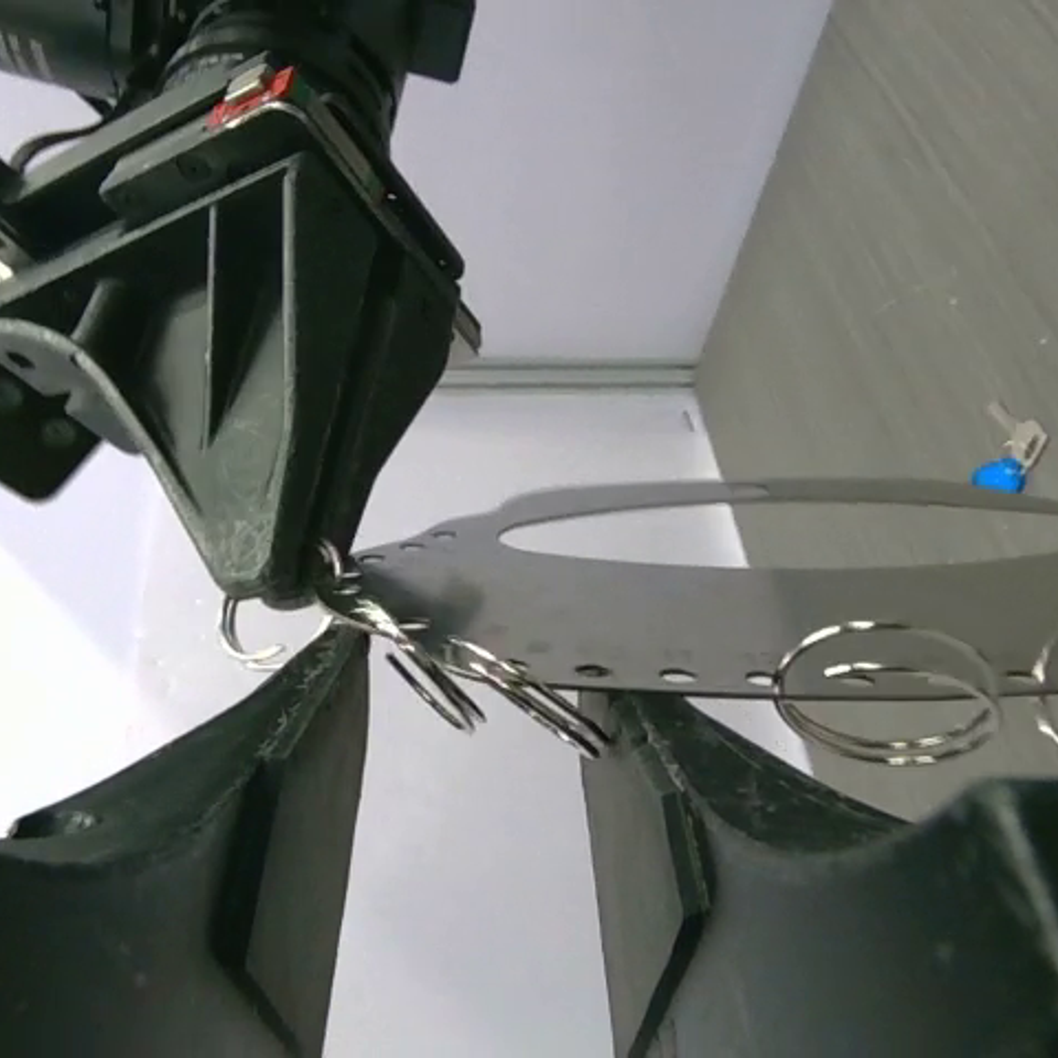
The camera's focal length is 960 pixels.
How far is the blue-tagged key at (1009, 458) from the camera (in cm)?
53.9
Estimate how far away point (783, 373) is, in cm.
83.4
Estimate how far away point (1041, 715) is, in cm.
51.4
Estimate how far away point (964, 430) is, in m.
0.59
